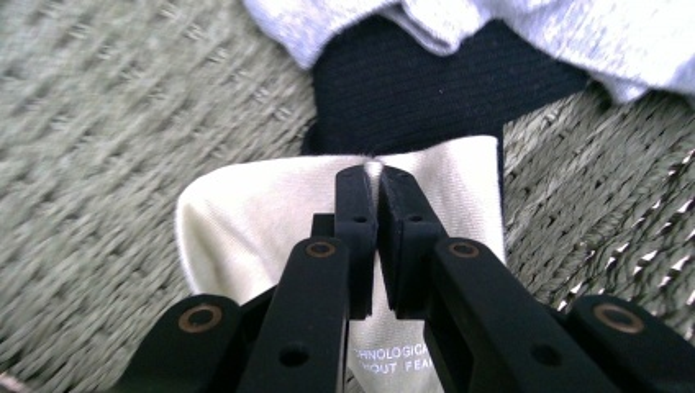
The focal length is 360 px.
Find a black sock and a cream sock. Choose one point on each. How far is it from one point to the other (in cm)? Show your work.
Black sock: at (410, 90), depth: about 11.7 cm
Cream sock: at (271, 221), depth: about 11.1 cm
Gap across the image: about 6.2 cm
Depth gap = 11.7 - 11.1 = 0.6 cm
Distance = sqrt(gap across the image^2 + depth gap^2) = sqrt(6.2^2 + 0.6^2) = 6.2 cm
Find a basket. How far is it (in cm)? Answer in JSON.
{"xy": [105, 123], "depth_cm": 12.3}
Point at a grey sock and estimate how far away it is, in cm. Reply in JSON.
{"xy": [576, 33], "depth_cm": 11.7}
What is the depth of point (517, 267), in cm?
14.6
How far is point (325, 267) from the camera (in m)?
0.069
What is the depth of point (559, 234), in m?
0.147
